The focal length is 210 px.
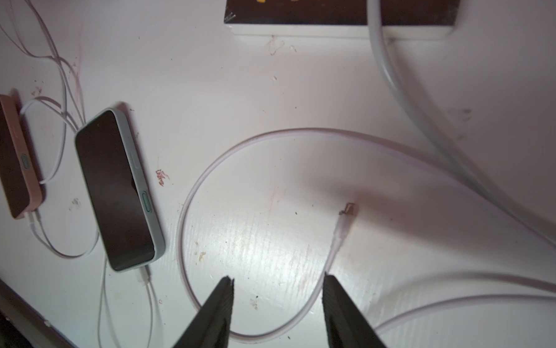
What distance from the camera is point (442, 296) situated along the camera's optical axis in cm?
13.1

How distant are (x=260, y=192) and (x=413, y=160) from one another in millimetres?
107

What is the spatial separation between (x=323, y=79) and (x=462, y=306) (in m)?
0.157

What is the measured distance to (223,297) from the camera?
0.268 feet

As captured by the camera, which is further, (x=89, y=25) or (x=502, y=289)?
(x=89, y=25)

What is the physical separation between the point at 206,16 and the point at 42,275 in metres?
0.379

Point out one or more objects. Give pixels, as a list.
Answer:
- thin white charging cable [334,245]

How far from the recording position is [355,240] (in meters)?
0.145

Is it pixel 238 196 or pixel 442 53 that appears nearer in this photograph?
pixel 442 53

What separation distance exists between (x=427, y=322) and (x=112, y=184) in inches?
11.14

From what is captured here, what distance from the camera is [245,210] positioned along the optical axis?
17.2cm

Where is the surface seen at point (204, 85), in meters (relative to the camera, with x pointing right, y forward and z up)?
(-0.064, 0.179, 0.072)

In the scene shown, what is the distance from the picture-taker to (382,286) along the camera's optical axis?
0.141 metres

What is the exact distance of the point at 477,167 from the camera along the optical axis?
12.1 cm

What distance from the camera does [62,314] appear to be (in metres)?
0.271

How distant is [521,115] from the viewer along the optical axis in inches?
4.47

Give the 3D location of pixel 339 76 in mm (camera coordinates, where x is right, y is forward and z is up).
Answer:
(42, 142, 62)

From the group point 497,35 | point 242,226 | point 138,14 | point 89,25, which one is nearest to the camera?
point 497,35
